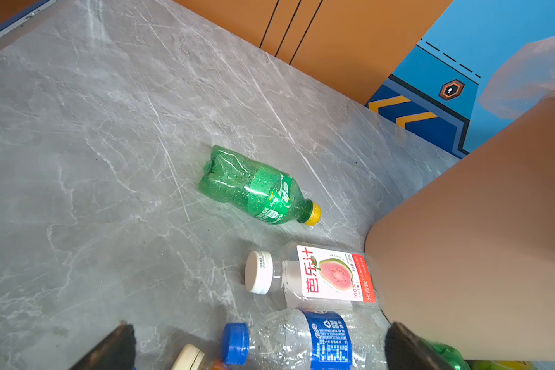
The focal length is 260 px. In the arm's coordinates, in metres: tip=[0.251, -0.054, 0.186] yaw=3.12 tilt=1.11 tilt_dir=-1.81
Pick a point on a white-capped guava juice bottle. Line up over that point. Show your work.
White-capped guava juice bottle: pixel (310, 276)
Where the gripper would land: (183, 364)
Offset right in the picture ≈ 0.114 m
Offset up in the picture ≈ 0.072 m
Picture right, in the arm's axes = (cos(yaw), sin(yaw)) = (cos(3.12), sin(3.12)) = (-1.000, 0.022)
Picture up, in the arm's axes = (-sin(yaw), cos(yaw)) = (-0.022, -1.000)
Move = offset right × picture right + offset up × picture up = 0.114 × (-1.000, 0.022) + 0.072 × (-0.022, -1.000) = (-0.116, -0.069) m
Target = tip + move = (0.251, -0.054) + (-0.116, -0.069) = (0.135, -0.123) m
Length of the move = √((-0.116)² + (-0.069)²) = 0.135 m
Lined up to begin with (within 0.02 m)? 0.135 ≥ 0.02, so no
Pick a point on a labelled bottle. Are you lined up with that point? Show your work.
Labelled bottle: pixel (243, 182)
Where the gripper would land: (183, 364)
Offset right in the picture ≈ 0.035 m
Offset up in the picture ≈ 0.158 m
Picture right, in the arm's axes = (cos(yaw), sin(yaw)) = (cos(3.12), sin(3.12)) = (-1.000, 0.022)
Picture up, in the arm's axes = (-sin(yaw), cos(yaw)) = (-0.022, -1.000)
Move = offset right × picture right + offset up × picture up = 0.035 × (-1.000, 0.022) + 0.158 × (-0.022, -1.000) = (-0.038, -0.157) m
Target = tip + move = (0.251, -0.054) + (-0.038, -0.157) = (0.213, -0.211) m
Length of the move = √((-0.038)² + (-0.157)²) = 0.162 m
Lined up (within 0.02 m)? 0.162 ≥ 0.02, so no
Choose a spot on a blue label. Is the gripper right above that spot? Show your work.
Blue label: pixel (328, 329)
Where the gripper would land: (183, 364)
Offset right in the picture ≈ 0.123 m
Offset up in the picture ≈ 0.026 m
Picture right, in the arm's axes = (cos(yaw), sin(yaw)) = (cos(3.12), sin(3.12)) = (-1.000, 0.022)
Picture up, in the arm's axes = (-sin(yaw), cos(yaw)) = (-0.022, -1.000)
Move = offset right × picture right + offset up × picture up = 0.123 × (-1.000, 0.022) + 0.026 × (-0.022, -1.000) = (-0.124, -0.023) m
Target = tip + move = (0.251, -0.054) + (-0.124, -0.023) = (0.127, -0.077) m
Length of the move = √((-0.124)² + (-0.023)²) = 0.126 m
Lined up (within 0.02 m)? 0.126 ≥ 0.02, so no
